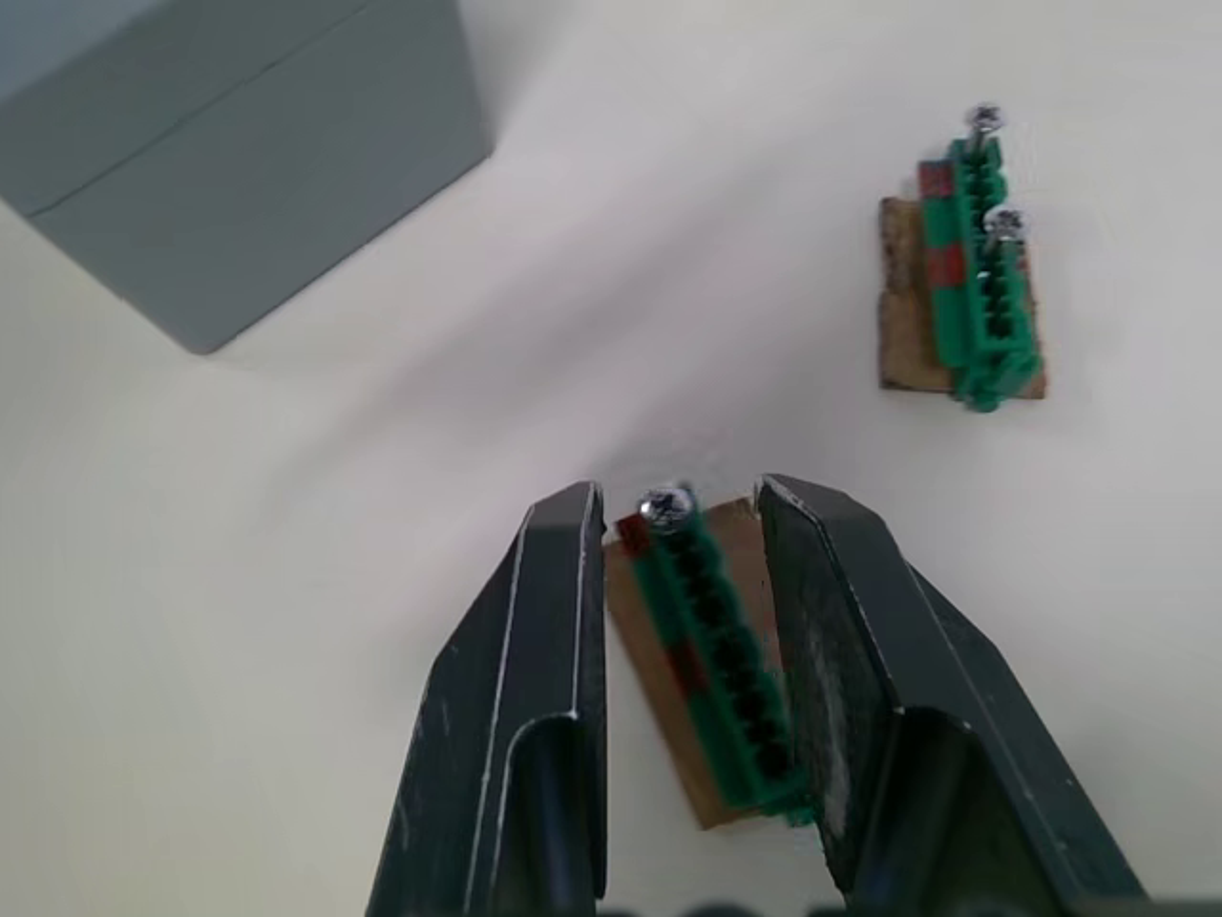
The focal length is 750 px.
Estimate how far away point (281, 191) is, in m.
0.123
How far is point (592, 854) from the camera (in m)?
0.067
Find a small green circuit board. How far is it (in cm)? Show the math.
Location: (711, 640)
Endpoints: (651, 490), (777, 814)
Apparent size = sqrt((777 - 651)**2 + (814 - 490)**2) = 348 px
Actual size ~ 4.5 cm
Distance = focal length * actual size / apparent size = 750 * 4.5 / 348 = 9.7 cm
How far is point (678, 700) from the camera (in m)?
0.109
